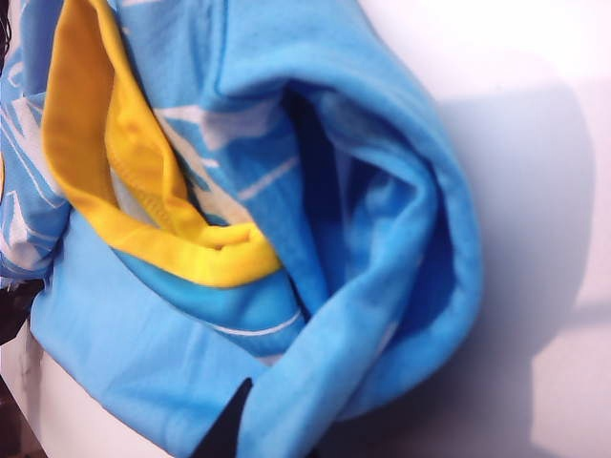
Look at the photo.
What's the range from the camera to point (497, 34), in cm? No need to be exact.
about 8 centimetres
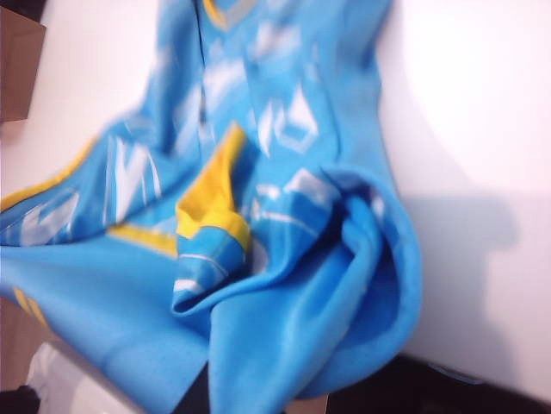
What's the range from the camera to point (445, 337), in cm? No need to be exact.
about 19 centimetres
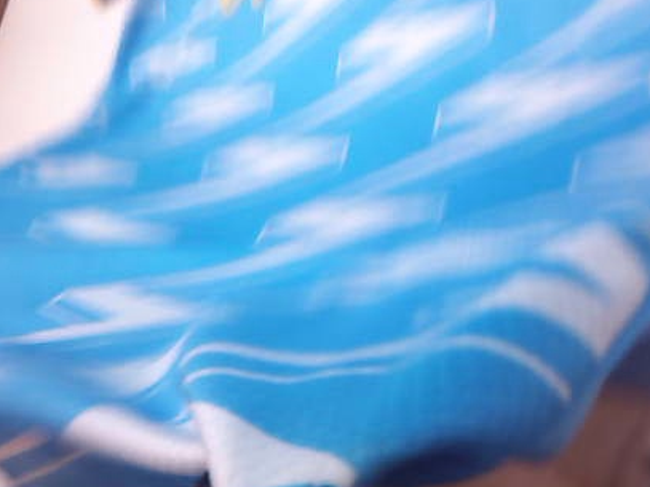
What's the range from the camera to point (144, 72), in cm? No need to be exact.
about 46 centimetres
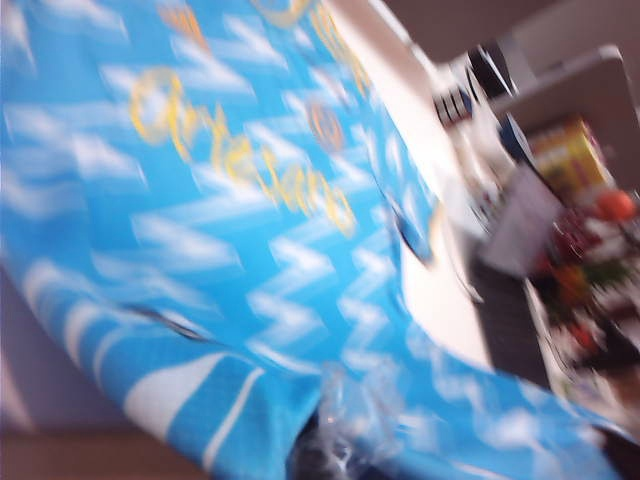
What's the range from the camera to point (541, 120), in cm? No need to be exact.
about 113 centimetres
